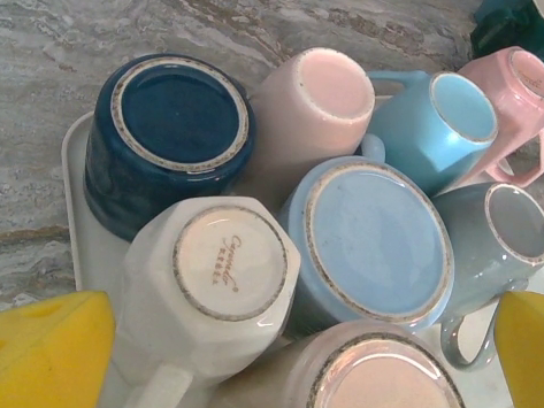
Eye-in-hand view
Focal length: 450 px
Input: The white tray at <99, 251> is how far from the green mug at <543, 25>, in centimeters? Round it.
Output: I get 40 centimeters.
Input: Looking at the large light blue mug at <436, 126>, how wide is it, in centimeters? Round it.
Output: Approximately 8 centimeters.
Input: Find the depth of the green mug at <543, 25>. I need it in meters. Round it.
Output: Roughly 0.40 meters.
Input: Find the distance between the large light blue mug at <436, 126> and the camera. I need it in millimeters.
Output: 286 millimeters or so.
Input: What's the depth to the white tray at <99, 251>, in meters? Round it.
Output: Approximately 0.26 meters.
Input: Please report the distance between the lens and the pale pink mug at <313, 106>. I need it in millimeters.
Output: The camera is 246 millimeters from the pale pink mug at <313, 106>.
